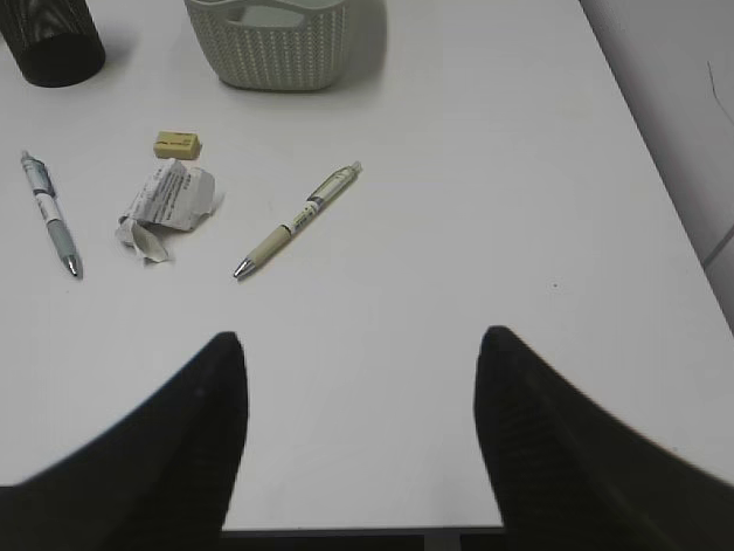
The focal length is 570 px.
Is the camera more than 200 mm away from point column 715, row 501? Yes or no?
No.
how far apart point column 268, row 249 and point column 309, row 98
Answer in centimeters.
18.6 cm.
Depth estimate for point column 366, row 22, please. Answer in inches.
23.7 in.
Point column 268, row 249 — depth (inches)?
16.3 in.
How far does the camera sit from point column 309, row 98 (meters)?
0.528 m.
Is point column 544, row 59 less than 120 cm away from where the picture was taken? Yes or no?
Yes.
